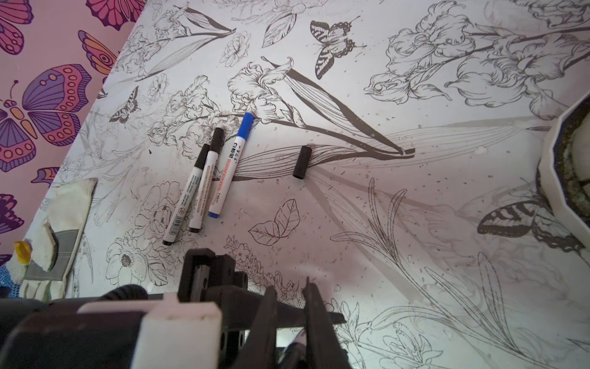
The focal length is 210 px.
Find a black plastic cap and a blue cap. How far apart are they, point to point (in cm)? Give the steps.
Black plastic cap: at (218, 132), depth ≈ 29.4 cm
Blue cap: at (249, 118), depth ≈ 28.0 cm
Offset in the image plane ≈ 4.8 cm
Depth offset = 29.4 − 28.0 = 1.4 cm
Straight-line distance = √(offset in the image plane² + depth offset²) = √(4.8² + 1.4²) = 5.0 cm
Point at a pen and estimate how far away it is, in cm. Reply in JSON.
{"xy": [179, 213], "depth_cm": 27.7}
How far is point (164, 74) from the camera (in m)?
0.40
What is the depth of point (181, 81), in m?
0.38
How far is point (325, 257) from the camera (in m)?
0.21
